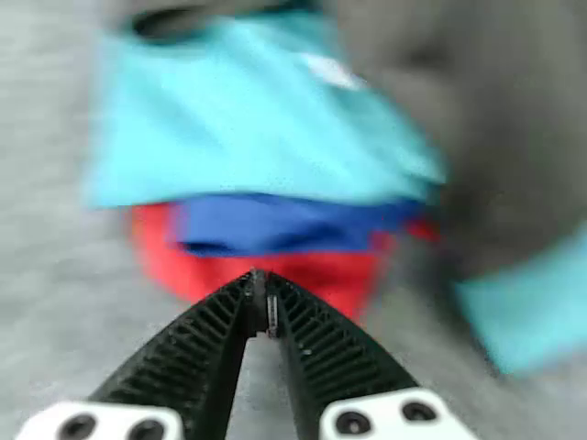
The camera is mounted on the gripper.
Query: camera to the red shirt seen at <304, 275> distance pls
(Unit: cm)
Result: 15.6 cm.
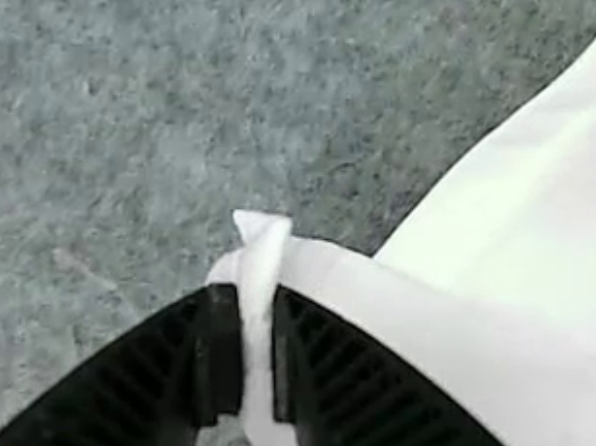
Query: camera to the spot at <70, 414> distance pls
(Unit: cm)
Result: 10.2 cm.
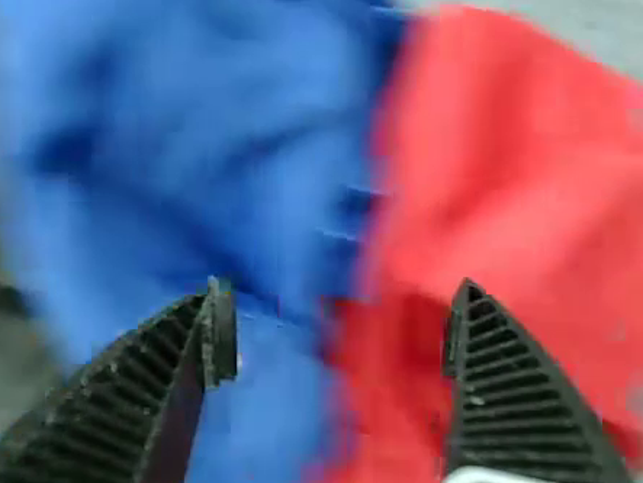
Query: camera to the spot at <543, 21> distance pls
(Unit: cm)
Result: 23.9 cm.
